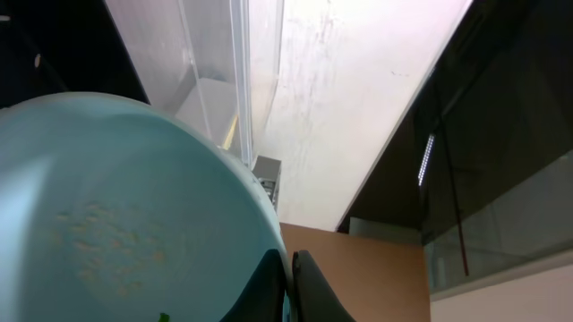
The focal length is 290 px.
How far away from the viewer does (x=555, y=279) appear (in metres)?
0.855

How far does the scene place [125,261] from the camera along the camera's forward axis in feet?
0.450

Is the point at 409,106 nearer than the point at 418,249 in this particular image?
Yes

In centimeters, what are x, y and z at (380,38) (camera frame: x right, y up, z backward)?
(16.6, 22.1, -52.2)

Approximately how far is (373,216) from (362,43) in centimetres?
103.7

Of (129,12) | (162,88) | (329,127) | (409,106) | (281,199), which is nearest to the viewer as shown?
(129,12)

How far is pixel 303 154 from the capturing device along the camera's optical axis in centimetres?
85.7

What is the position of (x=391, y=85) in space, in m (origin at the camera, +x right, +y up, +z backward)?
(0.214, 0.158, -0.604)

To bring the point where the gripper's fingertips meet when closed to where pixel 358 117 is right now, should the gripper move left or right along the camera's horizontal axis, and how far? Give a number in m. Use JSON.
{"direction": "right", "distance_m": 0.168}

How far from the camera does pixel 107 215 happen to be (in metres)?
0.134

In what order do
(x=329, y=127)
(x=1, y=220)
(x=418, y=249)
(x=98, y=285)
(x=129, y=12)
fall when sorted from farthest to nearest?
(x=418, y=249), (x=329, y=127), (x=129, y=12), (x=98, y=285), (x=1, y=220)

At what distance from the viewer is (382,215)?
142.7cm

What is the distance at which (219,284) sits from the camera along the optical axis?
133mm

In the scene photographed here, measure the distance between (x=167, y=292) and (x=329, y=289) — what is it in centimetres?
10.3

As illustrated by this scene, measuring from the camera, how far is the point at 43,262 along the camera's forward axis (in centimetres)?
12.3

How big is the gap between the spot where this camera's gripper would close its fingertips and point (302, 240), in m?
1.230

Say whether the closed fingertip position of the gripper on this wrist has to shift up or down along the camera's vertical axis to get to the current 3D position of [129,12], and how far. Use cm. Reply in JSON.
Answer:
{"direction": "up", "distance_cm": 13.9}

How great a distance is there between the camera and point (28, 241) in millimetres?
120

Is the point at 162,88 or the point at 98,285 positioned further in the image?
the point at 162,88

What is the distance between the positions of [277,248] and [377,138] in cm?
70.3

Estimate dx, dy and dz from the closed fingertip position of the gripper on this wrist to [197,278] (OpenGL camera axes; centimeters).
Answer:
(-4.2, -2.2, -4.2)

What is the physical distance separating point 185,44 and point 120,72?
0.552ft

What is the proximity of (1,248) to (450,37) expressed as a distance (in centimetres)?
61.2

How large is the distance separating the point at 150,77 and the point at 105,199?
0.152 m

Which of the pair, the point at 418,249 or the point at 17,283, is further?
the point at 418,249

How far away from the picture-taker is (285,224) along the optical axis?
4.339 ft

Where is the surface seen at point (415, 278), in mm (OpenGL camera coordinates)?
(531, -491, -1207)
